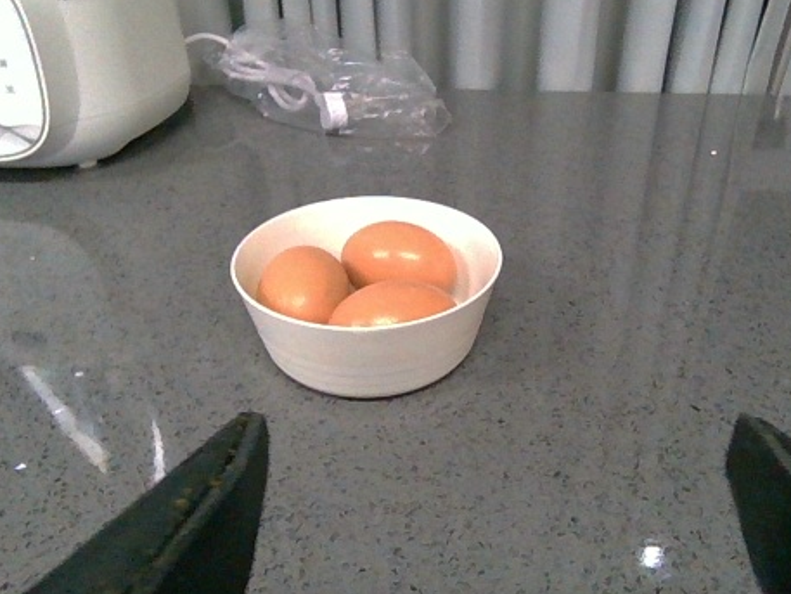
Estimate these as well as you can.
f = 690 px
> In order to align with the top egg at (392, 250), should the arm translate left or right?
left
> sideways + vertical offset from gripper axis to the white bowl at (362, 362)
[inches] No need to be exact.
left: 1 in, down: 4 in
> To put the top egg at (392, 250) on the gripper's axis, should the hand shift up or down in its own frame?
down
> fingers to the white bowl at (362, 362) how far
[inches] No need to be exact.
7 in
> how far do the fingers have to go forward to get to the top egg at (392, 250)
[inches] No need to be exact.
8 in
